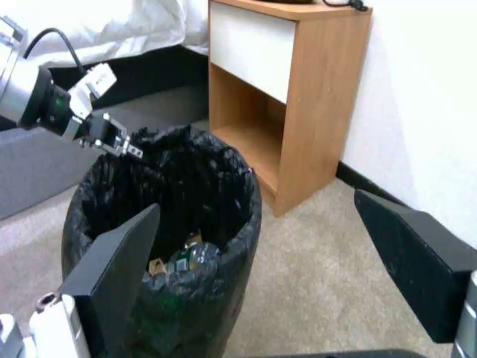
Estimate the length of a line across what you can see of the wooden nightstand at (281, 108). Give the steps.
Physical size ~ 49.6 cm
Edge pixels: (209, 104), (351, 112)
Apparent size = sqrt((351 - 209)**2 + (112 - 104)**2) = 142 px
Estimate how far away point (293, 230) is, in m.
0.73
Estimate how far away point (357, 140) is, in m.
0.83
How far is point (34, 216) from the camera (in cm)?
71.9
